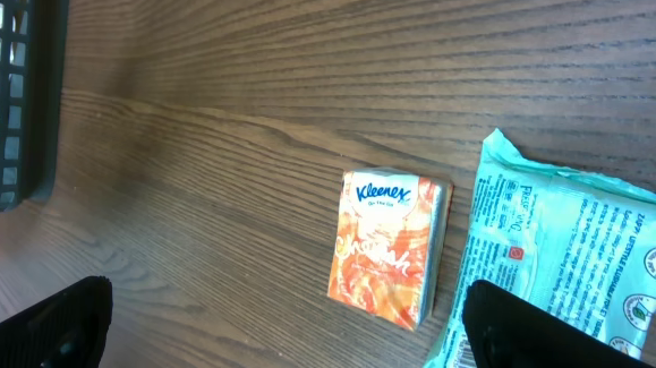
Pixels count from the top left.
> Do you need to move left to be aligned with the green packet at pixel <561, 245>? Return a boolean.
false
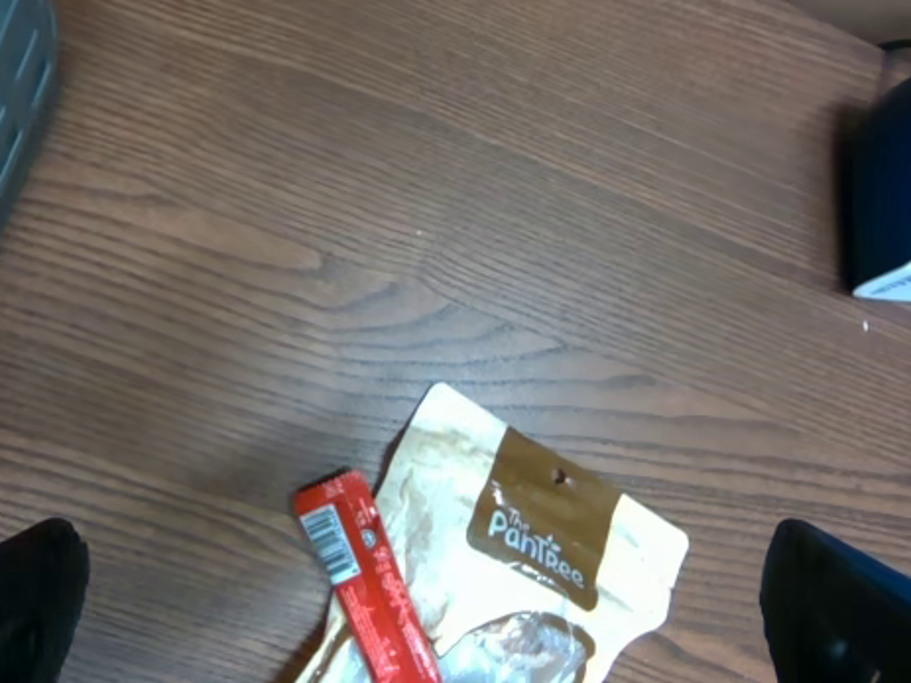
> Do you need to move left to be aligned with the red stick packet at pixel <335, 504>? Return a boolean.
true
